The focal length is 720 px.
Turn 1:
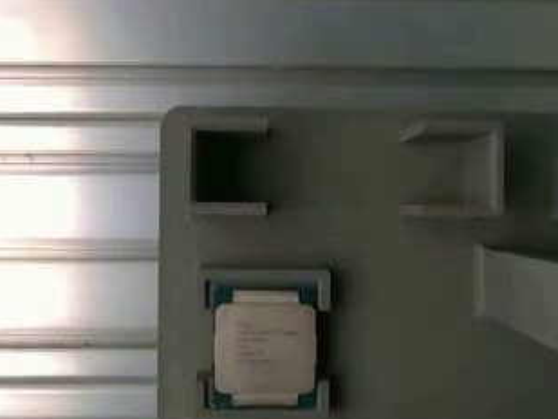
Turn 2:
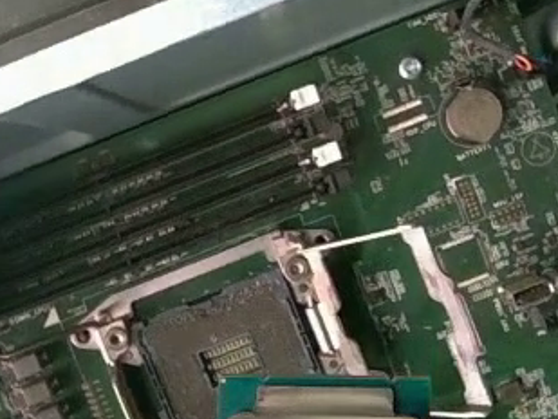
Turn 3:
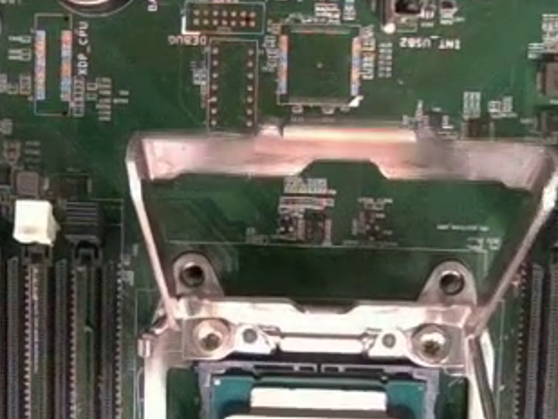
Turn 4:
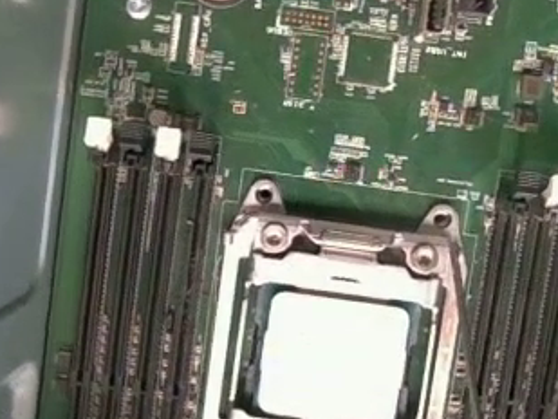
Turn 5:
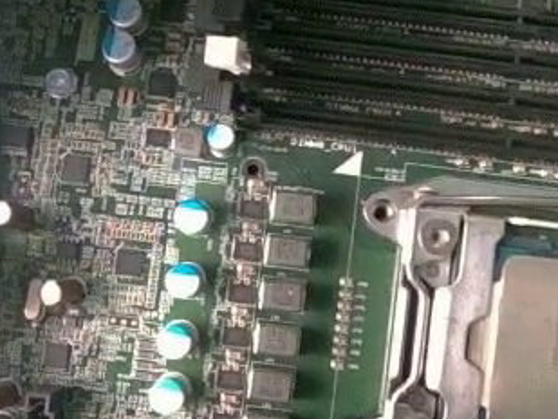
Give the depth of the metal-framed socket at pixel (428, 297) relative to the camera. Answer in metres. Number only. 0.168
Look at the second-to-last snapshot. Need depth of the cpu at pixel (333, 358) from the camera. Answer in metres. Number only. 0.222
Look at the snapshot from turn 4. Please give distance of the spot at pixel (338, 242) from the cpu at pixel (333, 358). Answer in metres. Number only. 0.036
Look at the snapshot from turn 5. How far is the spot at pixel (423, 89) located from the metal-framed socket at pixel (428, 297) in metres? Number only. 0.051
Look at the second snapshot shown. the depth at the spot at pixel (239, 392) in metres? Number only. 0.150
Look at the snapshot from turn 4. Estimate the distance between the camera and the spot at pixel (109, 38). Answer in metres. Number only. 0.223
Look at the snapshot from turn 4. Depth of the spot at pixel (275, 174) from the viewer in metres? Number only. 0.226
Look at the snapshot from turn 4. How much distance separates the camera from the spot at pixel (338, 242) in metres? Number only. 0.221
